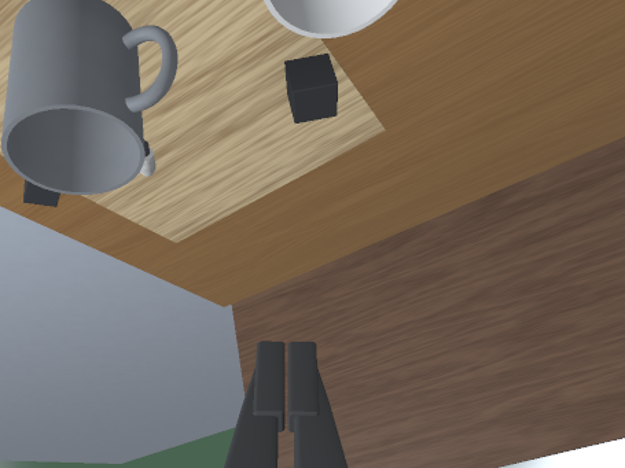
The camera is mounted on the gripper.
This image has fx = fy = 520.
- Checking: how far is the mug at (78, 73) from the spot at pixel (526, 299)? Use cm. Just the number.
= 57.2
- Estimate the distance from the camera to the cube at (312, 88). Use cm. Just the number.
= 41.8
- Quick sanity check: the plug at (149, 161) more than 27 cm out from the camera?
= Yes
- What's the depth of the mug at (78, 73) in this frame? Use cm. Just the number.
= 30.8
